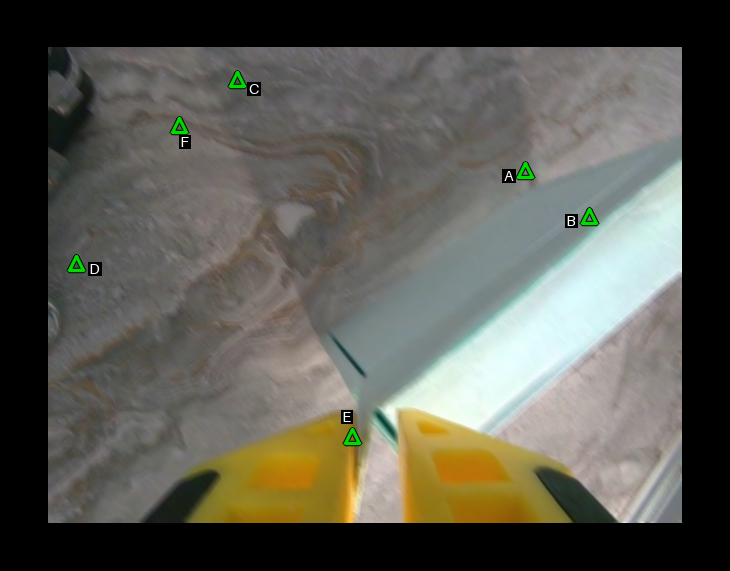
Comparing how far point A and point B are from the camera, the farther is point A.
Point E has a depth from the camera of 83mm.
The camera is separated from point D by 192mm.
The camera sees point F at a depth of 202mm.
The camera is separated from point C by 208mm.
